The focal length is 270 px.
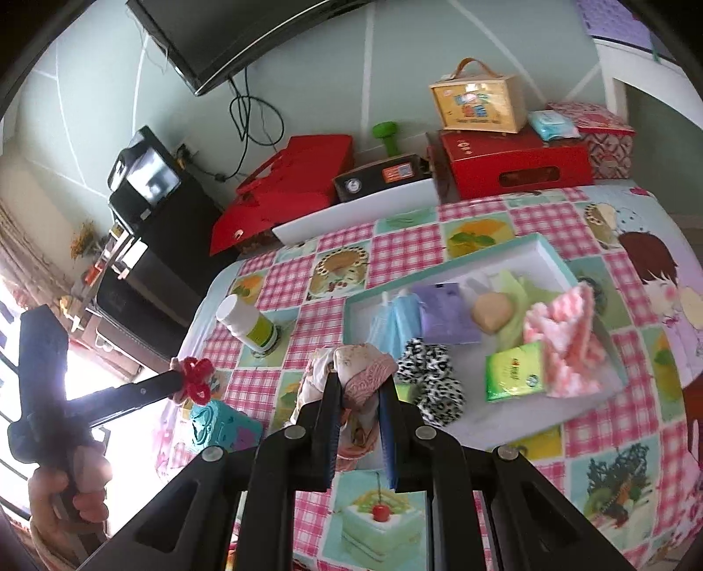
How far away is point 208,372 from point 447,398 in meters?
0.211

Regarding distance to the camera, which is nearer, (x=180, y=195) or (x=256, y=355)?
(x=256, y=355)

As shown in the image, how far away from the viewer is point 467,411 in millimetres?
246

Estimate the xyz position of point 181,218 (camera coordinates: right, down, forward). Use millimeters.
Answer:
(-593, -308, 738)

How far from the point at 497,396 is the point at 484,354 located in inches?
2.49

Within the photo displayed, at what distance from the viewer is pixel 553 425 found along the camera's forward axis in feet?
0.632

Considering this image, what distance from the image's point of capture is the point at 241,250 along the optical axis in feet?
2.964

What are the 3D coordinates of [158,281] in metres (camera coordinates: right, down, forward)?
(-0.839, -0.121, 0.920)

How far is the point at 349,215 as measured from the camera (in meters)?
0.566

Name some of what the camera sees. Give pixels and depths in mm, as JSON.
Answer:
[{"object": "pink floral scrunchie", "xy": [363, 374], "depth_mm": 113}, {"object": "teal-rimmed white tray", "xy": [483, 258], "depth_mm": 331}, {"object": "zebra scrunchie", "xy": [433, 374], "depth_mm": 250}, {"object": "pink knit cloth", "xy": [563, 338], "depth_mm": 181}, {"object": "green tissue pack", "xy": [514, 371], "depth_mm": 209}]

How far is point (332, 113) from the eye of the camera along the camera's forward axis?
636 mm

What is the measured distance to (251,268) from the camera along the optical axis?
62.9cm

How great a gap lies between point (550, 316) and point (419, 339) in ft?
0.459

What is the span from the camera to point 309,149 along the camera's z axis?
645 millimetres

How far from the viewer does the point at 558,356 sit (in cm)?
18.5

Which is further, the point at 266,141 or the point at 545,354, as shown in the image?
the point at 266,141

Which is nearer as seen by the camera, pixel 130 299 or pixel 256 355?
pixel 256 355

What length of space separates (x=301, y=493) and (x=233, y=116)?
970 mm
